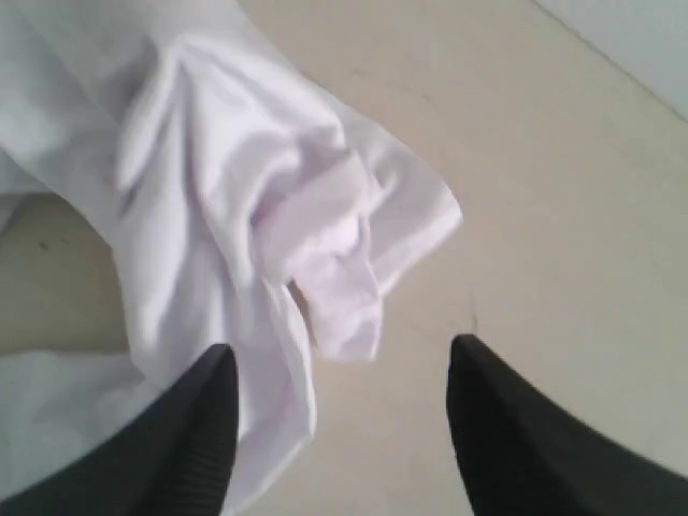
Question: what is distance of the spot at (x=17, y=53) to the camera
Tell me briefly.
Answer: About 304 millimetres from the camera.

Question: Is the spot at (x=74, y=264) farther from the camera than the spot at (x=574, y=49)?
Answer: No

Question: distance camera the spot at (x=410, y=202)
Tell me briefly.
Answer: The spot at (x=410, y=202) sits about 340 millimetres away.

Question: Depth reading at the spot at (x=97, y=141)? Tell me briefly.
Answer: That's 310 millimetres.

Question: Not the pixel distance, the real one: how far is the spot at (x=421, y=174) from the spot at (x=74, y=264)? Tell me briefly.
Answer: Around 215 millimetres, point to point.

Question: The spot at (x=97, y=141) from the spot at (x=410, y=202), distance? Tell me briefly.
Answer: About 191 millimetres.

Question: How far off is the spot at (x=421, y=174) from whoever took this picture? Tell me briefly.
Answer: The camera is 342 millimetres from the spot at (x=421, y=174).

